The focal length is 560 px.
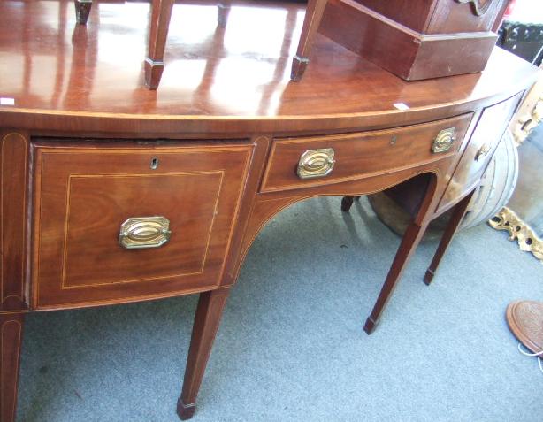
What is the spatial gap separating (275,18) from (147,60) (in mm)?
541

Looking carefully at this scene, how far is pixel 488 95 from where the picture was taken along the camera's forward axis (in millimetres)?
1147

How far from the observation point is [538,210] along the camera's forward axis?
6.95 ft

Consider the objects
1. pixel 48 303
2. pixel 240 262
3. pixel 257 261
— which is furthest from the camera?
pixel 257 261

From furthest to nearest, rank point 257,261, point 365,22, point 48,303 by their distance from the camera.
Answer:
point 257,261, point 365,22, point 48,303

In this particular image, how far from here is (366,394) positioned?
1362 mm

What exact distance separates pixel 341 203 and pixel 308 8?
121cm

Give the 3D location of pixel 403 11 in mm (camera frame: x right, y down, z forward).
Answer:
(259, -390, 1100)

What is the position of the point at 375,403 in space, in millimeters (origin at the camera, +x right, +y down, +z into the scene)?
(249, 462, 1345)

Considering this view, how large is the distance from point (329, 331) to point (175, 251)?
2.52 ft

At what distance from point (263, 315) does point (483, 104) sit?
0.75 meters

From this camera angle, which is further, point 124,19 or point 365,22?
point 365,22

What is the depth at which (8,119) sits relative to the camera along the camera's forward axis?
612 mm

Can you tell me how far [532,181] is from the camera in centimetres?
214

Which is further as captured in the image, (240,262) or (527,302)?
(527,302)

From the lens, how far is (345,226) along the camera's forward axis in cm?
196

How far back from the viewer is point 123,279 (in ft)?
2.75

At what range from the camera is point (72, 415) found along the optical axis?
1119 millimetres

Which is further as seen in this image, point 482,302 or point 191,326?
point 482,302

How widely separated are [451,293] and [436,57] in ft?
2.99

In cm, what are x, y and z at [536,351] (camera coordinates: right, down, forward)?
(77, 41, 164)

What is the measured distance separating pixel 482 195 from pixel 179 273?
51.5 inches

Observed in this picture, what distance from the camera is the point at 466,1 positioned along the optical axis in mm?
1114
